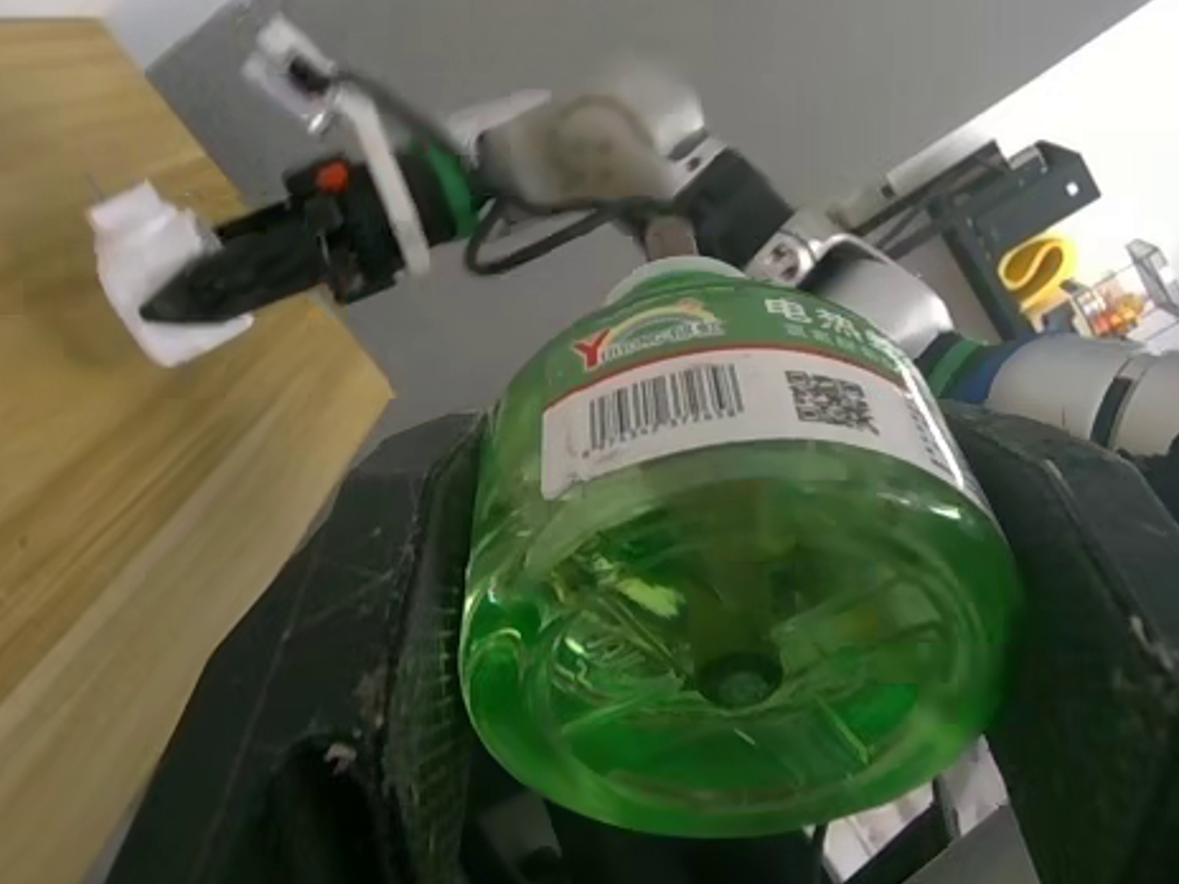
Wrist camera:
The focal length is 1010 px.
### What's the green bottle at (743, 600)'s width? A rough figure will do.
39 mm

